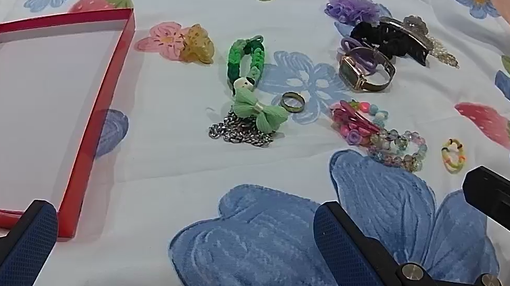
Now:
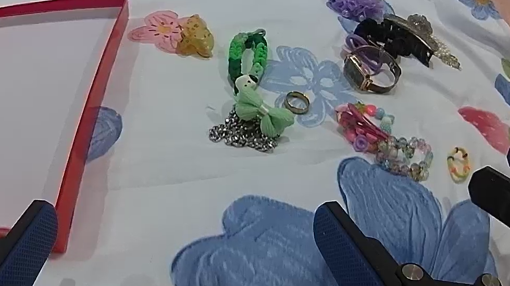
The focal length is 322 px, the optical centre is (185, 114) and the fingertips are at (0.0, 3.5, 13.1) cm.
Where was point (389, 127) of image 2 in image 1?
[382, 122]
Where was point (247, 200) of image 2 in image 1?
[242, 189]
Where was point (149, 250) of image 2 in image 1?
[150, 234]
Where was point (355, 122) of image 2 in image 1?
[347, 118]
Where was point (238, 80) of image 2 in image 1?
[236, 82]
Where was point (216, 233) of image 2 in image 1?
[213, 217]
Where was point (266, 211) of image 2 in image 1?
[260, 198]
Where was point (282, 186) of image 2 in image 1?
[275, 176]
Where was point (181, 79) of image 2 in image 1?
[183, 84]
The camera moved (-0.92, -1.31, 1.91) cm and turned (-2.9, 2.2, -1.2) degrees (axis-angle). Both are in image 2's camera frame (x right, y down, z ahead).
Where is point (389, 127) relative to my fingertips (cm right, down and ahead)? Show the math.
Same point in image 1: (382, 122)
Lens distortion: too large to triangulate
Estimated depth ≈ 23.7 cm
Right of the camera ≈ 17.5 cm
Down from the camera ≈ 1.1 cm
Offset = (right, down, depth) - fingertips = (17.5, 1.1, 23.7) - (0.0, 3.5, 13.1) = (17.5, -2.4, 10.6) cm
Between the fingers? no
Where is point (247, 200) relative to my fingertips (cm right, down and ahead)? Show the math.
Same point in image 1: (242, 189)
Lens distortion: small
With the camera's turn undone = (242, 189) rotated by (2.9, -2.2, 1.2) degrees = (227, 173)
Disparity in y = 173 - 200 = -27 px
Pixels from centre = 173 - 114 = 59 px
Depth = (focal length × move down - pixels from centre × move ahead) / disparity = (322 × (-1.31) - 59 × 1.91) / (-27) = (-421.82 - 112.69) / (-27) = -534.51 / (-27) = 19.8 cm
Right of the camera ≈ 3.9 cm
Down from the camera ≈ 5.5 cm
Offset = (right, down, depth) - fingertips = (3.9, 5.5, 19.8) - (0.0, 3.5, 13.1) = (3.9, 2.0, 6.7) cm
Between the fingers? no
